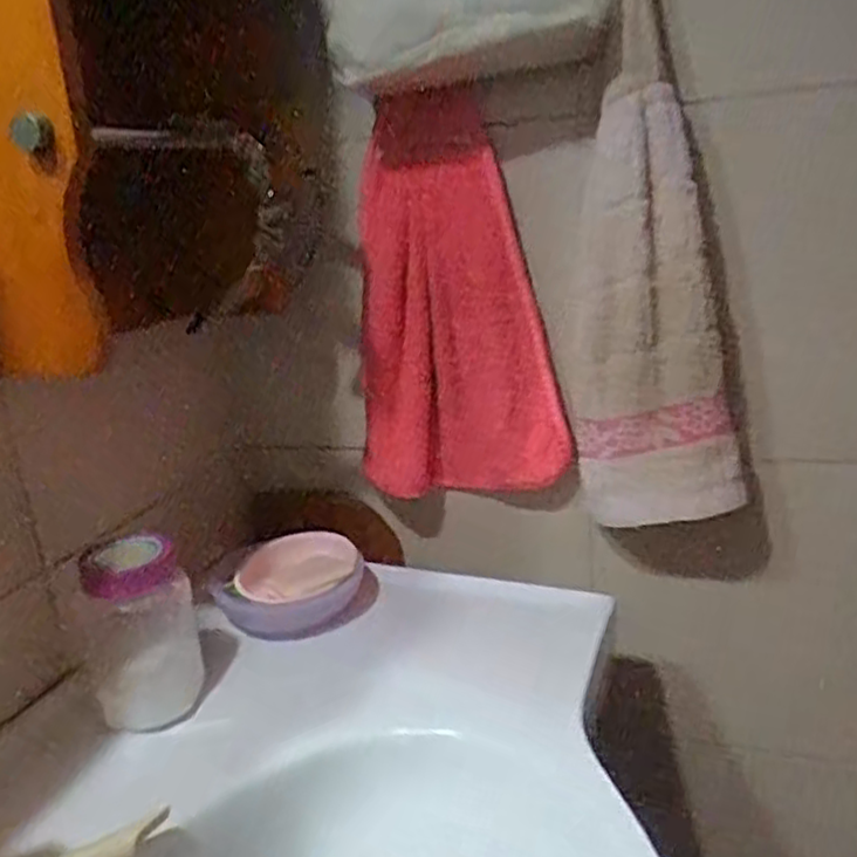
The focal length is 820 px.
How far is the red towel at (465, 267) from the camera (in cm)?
72.7
